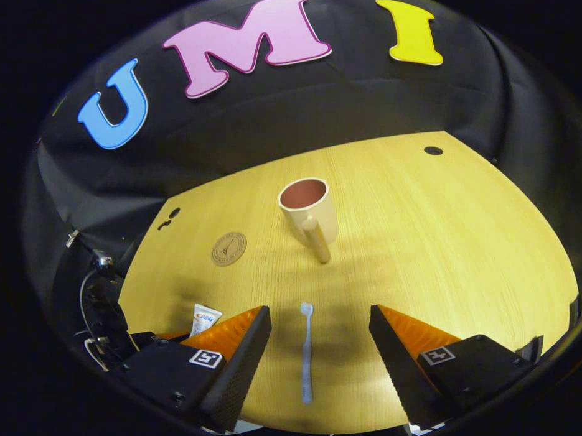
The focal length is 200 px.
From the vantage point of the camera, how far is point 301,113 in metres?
0.45

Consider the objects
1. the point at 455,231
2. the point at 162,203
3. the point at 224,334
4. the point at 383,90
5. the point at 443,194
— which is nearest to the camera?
the point at 224,334

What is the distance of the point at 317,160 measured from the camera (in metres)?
0.53

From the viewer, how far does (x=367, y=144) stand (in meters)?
0.52

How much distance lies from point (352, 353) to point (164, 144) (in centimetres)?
70.4

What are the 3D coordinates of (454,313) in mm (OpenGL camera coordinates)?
(199, -137, -158)

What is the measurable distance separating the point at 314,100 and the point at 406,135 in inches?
12.28

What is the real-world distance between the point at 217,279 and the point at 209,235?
0.492 ft

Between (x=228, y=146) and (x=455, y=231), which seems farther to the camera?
(x=228, y=146)

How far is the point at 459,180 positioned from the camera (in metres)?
0.30

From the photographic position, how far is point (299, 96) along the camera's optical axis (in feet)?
1.34

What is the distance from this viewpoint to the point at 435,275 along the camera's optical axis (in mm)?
208

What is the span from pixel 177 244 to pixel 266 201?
0.29 m

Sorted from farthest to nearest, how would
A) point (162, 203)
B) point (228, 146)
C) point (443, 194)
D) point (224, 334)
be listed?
1. point (162, 203)
2. point (228, 146)
3. point (443, 194)
4. point (224, 334)

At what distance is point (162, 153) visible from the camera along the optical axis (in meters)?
0.51

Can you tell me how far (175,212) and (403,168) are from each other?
71.6 centimetres

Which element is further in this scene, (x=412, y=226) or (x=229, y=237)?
(x=229, y=237)

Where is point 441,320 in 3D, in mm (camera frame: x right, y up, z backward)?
(180, -144, -162)

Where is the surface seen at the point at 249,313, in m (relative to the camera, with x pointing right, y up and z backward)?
(-0.033, -0.081, -0.133)

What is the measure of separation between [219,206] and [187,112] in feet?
1.04

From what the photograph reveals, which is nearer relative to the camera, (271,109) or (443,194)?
(443,194)

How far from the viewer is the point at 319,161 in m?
0.52

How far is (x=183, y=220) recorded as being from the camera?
56.7cm
